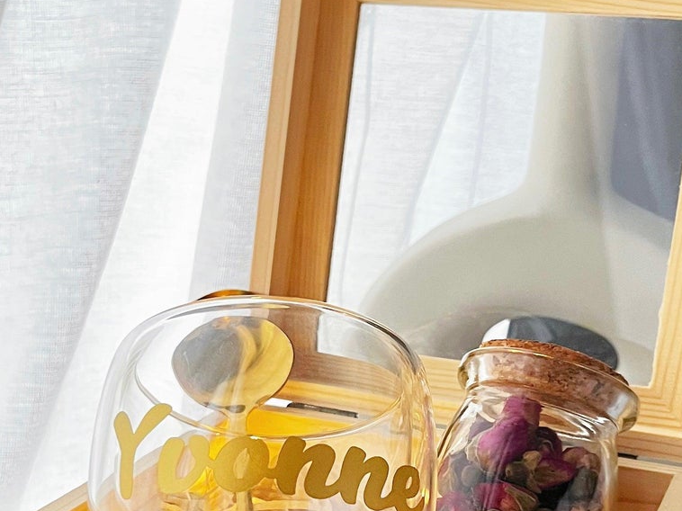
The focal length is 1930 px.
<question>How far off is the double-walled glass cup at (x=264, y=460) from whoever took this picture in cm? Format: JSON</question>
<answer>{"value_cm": 50.0}</answer>
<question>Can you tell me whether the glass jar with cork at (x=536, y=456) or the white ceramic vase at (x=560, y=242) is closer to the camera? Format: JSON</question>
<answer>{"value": "glass jar with cork"}</answer>
